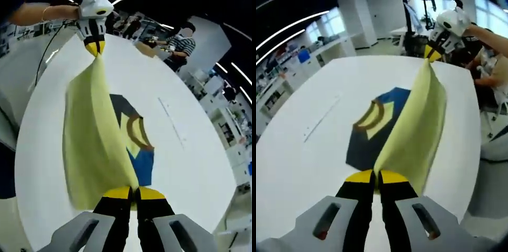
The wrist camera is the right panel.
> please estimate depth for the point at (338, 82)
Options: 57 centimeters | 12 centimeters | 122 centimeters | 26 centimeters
57 centimeters
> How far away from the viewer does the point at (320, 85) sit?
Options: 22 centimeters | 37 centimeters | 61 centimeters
61 centimeters
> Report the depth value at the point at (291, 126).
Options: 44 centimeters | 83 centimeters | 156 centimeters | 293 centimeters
44 centimeters
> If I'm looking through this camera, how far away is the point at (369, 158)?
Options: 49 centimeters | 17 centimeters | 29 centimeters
29 centimeters
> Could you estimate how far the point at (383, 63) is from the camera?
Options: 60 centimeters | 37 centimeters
60 centimeters
